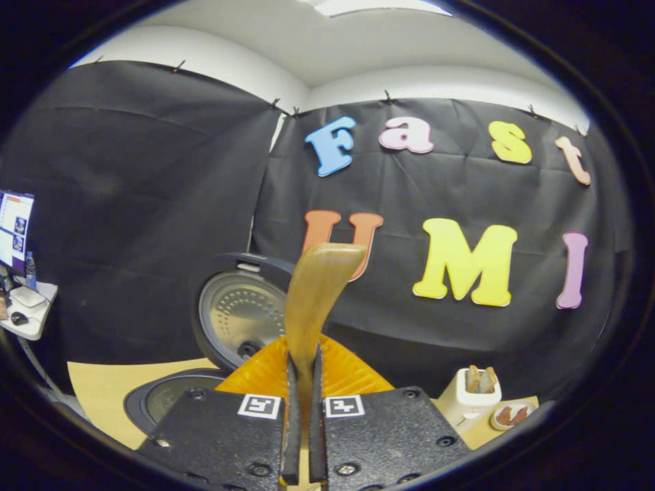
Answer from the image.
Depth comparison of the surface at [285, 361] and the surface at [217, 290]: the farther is the surface at [217, 290].
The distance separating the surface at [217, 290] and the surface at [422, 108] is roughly 43.2 inches.
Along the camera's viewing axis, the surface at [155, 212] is 25.2 inches out.
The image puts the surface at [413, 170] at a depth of 29.0 inches.
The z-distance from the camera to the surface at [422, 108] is 29.3 inches.
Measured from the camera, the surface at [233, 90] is 31.4 inches away.
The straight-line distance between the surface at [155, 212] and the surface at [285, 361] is 33.9 inches.
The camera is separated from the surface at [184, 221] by 28.6 inches.
